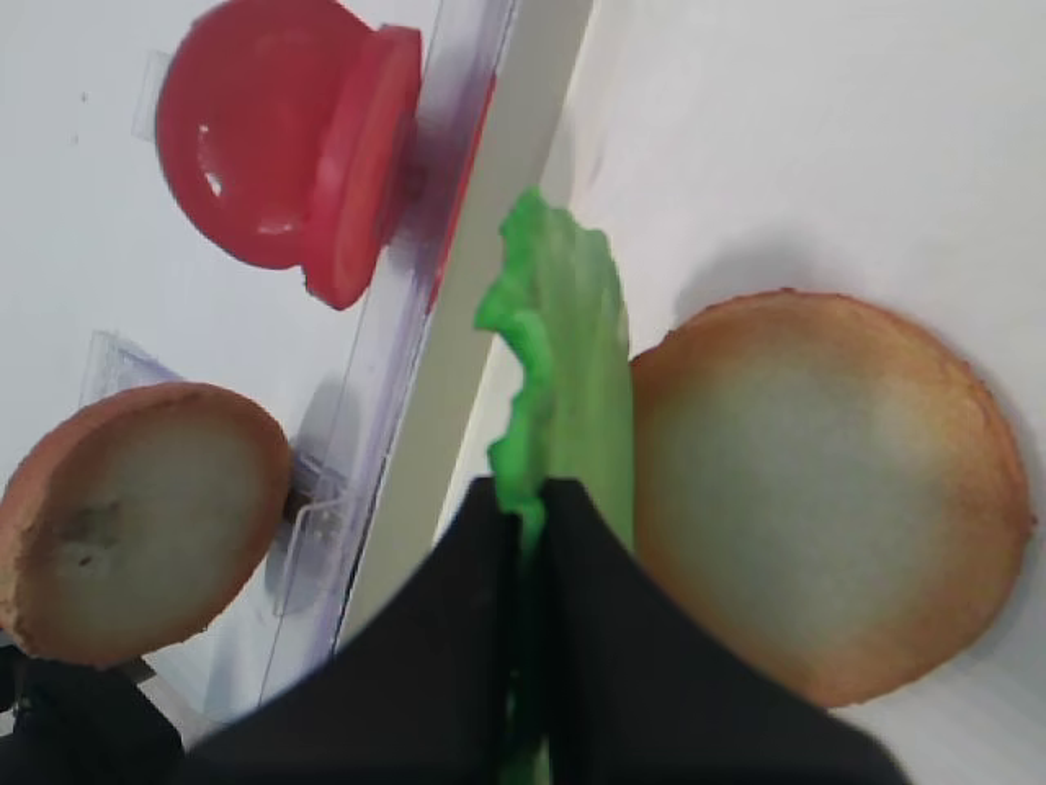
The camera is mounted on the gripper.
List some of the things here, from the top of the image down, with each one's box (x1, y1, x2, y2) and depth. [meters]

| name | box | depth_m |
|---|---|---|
| clear plastic tray | [0, 0, 515, 721] | 0.372 |
| red plastic button | [157, 0, 422, 307] | 0.220 |
| clear plastic tray | [564, 0, 1046, 785] | 0.189 |
| round brown bread slice | [633, 291, 1033, 706] | 0.178 |
| round brown bread slice | [0, 383, 291, 666] | 0.247 |

